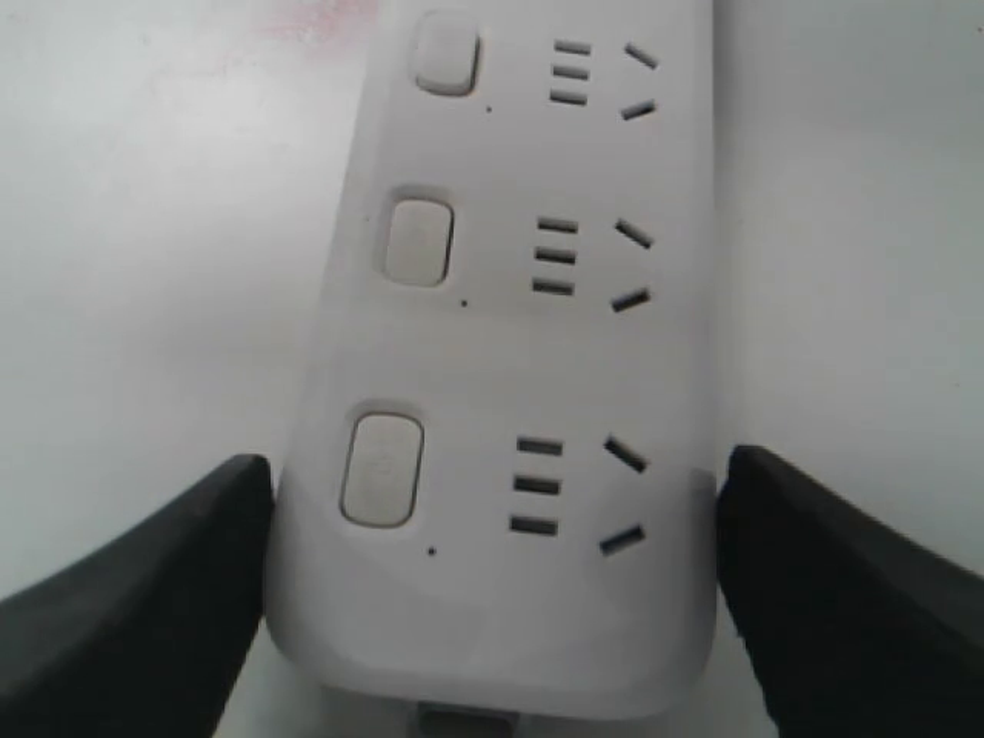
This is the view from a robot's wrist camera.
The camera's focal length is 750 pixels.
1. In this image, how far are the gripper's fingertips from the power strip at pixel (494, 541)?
1 centimetre
